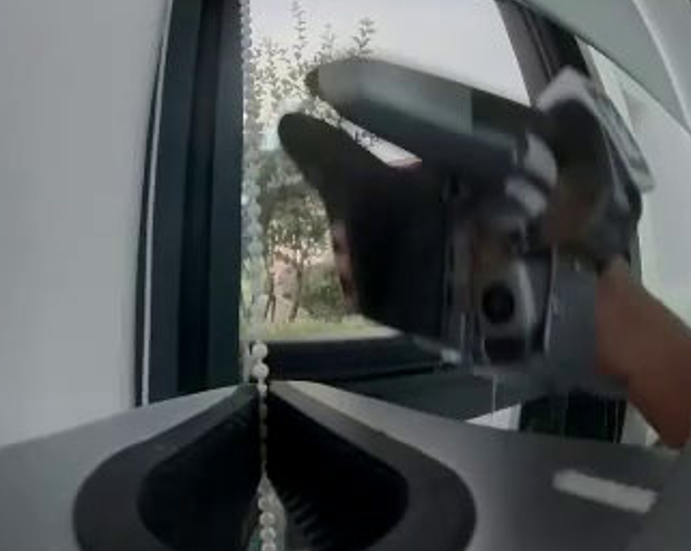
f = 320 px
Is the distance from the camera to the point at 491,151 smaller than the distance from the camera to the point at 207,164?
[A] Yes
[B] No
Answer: [A]
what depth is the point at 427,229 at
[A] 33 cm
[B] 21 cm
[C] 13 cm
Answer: [C]
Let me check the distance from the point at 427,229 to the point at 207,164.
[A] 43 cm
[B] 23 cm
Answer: [B]
